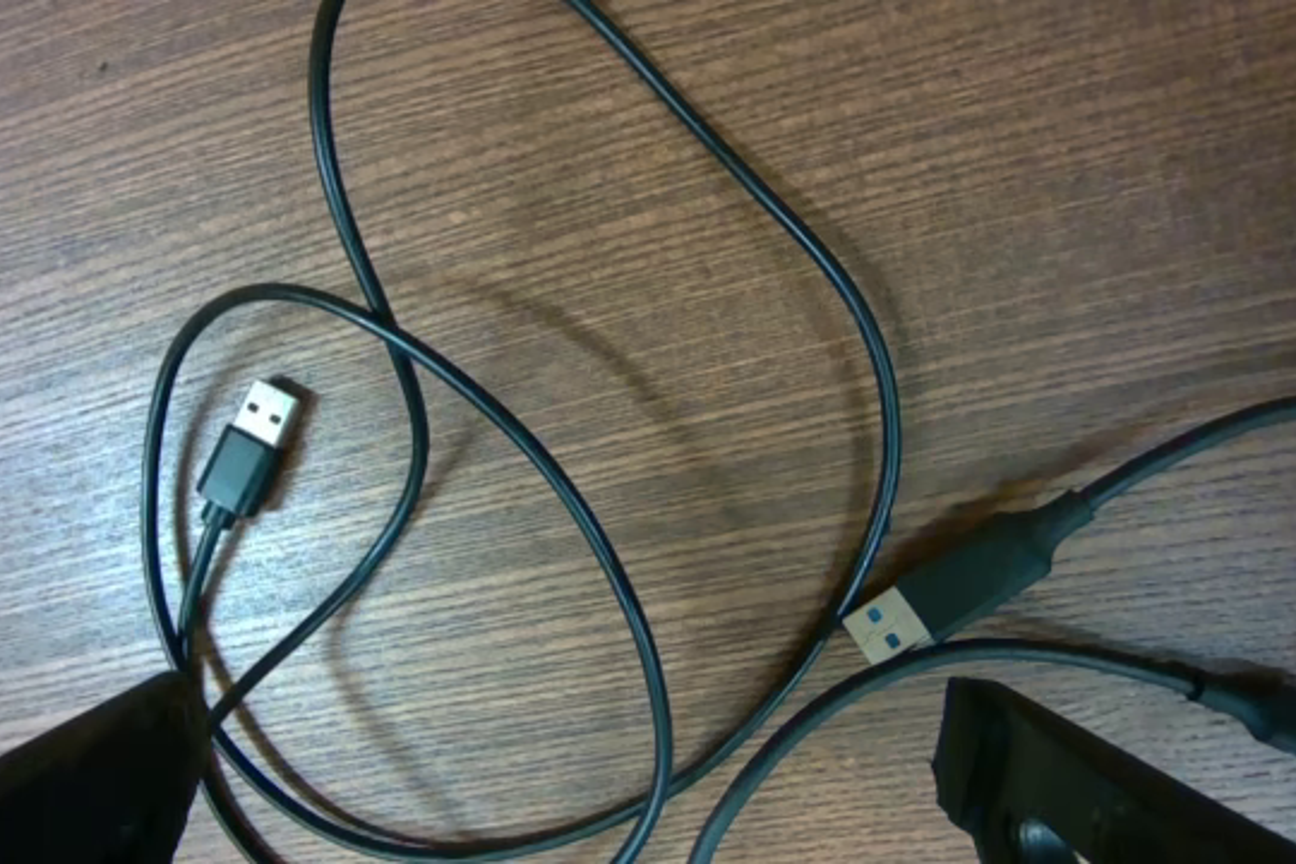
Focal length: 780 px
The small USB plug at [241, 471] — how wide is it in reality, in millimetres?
Close to 15 millimetres.
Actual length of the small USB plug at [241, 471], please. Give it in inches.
Approximately 1.3 inches.
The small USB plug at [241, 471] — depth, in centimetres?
I'd say 17.8 centimetres.
